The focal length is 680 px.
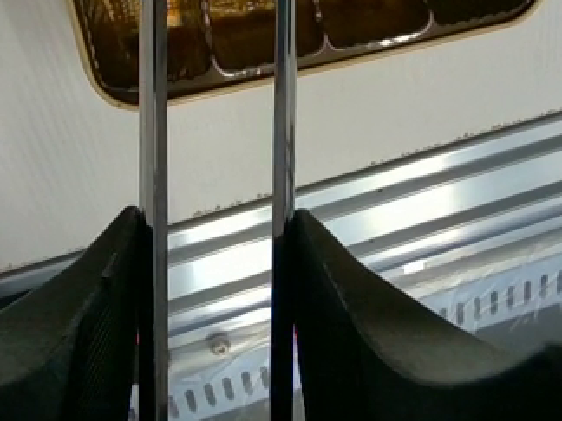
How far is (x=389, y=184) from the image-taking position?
1.185 feet

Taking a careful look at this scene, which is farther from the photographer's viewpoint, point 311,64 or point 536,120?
point 536,120

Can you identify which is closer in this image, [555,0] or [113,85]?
[113,85]

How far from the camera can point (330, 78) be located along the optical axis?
32.1 centimetres

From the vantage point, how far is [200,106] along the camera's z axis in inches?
12.17

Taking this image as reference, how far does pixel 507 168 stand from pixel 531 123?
0.090 feet

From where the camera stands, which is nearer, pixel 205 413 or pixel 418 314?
pixel 418 314

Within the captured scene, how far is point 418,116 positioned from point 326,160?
51 mm

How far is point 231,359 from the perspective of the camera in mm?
387

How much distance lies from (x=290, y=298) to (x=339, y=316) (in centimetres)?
4.1

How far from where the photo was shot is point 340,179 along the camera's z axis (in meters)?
0.35

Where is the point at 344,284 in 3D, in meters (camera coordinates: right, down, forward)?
(0.009, 0.011, 0.102)

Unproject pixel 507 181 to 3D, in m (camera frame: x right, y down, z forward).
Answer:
(0.123, -0.017, 0.382)

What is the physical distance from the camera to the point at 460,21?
26.6cm

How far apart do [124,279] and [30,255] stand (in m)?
0.24

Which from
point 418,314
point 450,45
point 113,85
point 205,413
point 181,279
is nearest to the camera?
point 418,314

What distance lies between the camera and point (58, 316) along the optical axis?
8.7cm

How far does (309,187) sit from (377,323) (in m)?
0.26

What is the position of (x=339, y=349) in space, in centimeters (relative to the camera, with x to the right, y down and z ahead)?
(0.6, 1.5, 8.0)

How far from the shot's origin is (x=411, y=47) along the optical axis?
0.26m

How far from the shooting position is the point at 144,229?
131 millimetres

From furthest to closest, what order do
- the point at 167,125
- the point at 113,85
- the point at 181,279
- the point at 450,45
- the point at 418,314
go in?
1. the point at 181,279
2. the point at 450,45
3. the point at 167,125
4. the point at 113,85
5. the point at 418,314

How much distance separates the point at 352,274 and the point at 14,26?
8.63 inches
